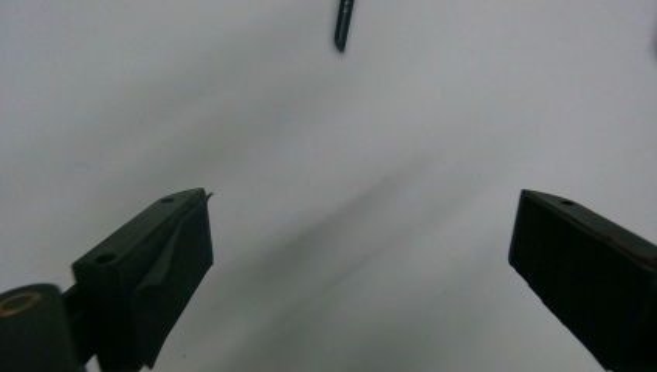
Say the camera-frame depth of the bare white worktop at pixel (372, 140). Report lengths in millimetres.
142 mm.
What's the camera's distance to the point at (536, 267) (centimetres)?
8.5 cm.
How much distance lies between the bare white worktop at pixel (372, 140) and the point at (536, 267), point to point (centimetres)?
7.8 cm.
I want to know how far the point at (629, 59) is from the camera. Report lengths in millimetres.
156 mm.
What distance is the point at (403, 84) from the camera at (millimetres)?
145 mm.
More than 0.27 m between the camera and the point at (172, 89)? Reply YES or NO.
NO.
